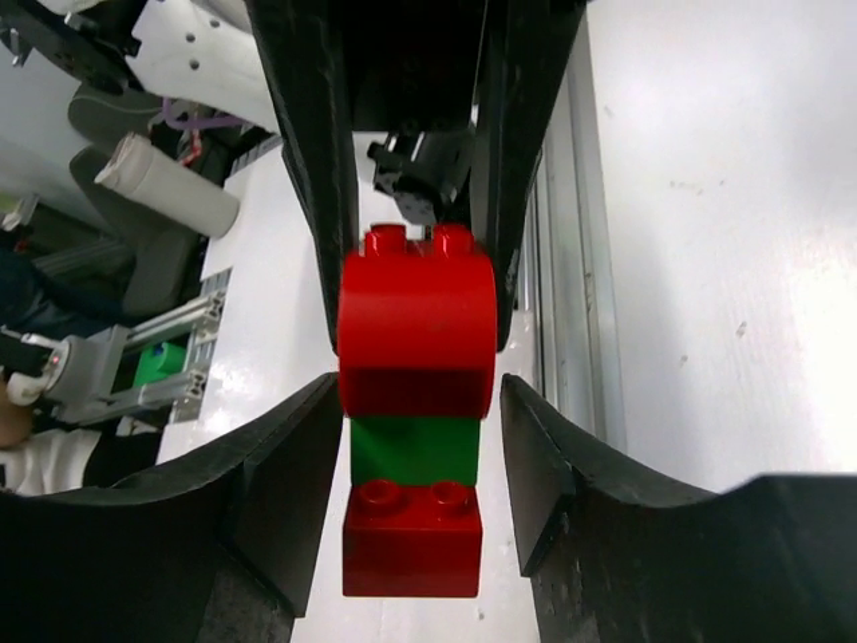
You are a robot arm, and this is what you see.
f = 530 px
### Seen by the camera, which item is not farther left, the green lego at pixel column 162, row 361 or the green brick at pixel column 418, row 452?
the green brick

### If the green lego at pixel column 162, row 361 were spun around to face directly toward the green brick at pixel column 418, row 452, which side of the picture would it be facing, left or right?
right

